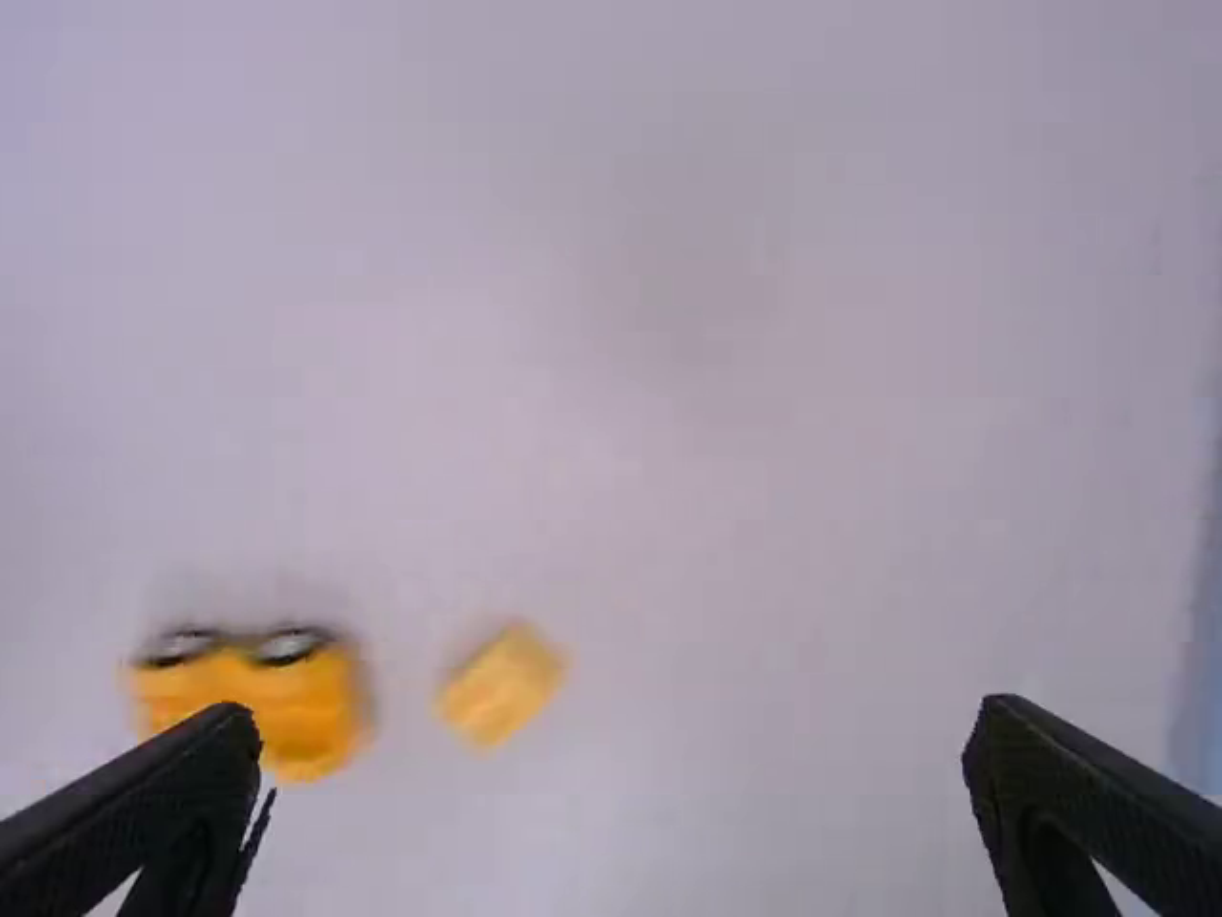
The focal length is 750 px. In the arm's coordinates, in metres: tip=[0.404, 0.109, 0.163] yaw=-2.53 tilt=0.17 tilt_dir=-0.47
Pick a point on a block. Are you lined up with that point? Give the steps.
Block: at (501, 684)
Going straight down, the gripper lands at: (661, 402)
Error right in the image ≈ -0.065 m
Error up in the image ≈ -0.115 m
Image right, in the arm's axes = (cos(yaw), sin(yaw)) = (cos(-2.53), sin(-2.53)) = (-0.819, -0.574)
Image up, in the arm's axes = (-sin(yaw), cos(yaw)) = (0.574, -0.819)
Move = error right * image right + error up * image up = -0.065 * (-0.819, -0.574) + (-0.115) * (0.574, -0.819) = (-0.013, 0.131) m
Goal = tip + move = (0.404, 0.109) + (-0.013, 0.131) = (0.391, 0.240) m
Length of the move = sqrt((-0.013)^2 + 0.131^2) = 0.132 m
Lined up (within 0.02 m)? 0.132 >= 0.02, so no
